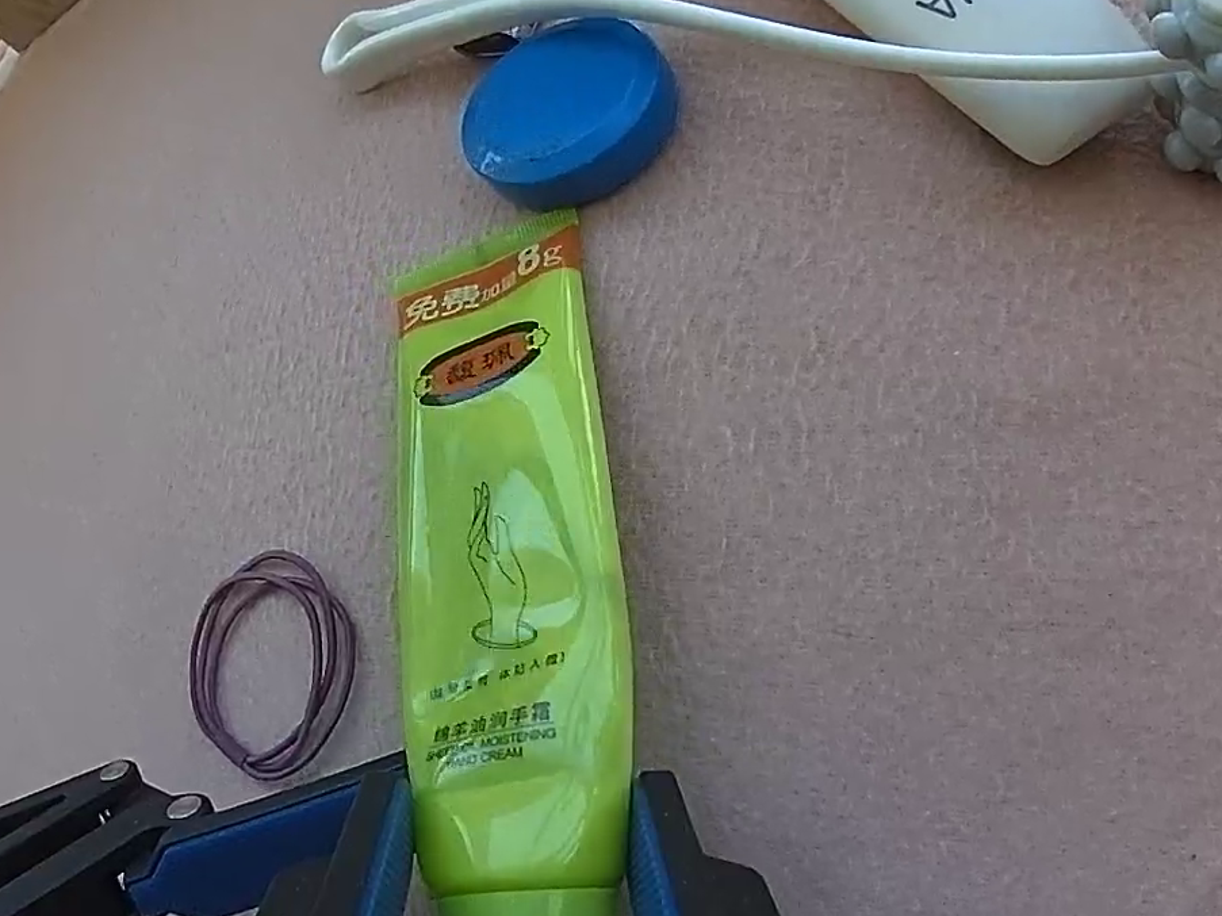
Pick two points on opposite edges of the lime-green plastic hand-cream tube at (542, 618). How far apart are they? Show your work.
Physical size: about 3.8 cm
Endpoints: (400, 625), (627, 614)
Apparent size = sqrt((627 - 400)^2 + (625 - 614)^2) = 227 px
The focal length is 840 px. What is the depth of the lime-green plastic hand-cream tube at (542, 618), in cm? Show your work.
Depth = focal length * physical size / apparent size = 840 * 3.8 / 227 = 14.1 cm
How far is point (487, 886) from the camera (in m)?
0.116
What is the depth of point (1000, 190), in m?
0.119
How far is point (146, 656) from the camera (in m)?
0.223
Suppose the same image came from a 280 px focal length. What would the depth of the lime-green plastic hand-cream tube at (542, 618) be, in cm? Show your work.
Depth = focal length * physical size / apparent size = 280 * 3.8 / 227 = 4.7 cm
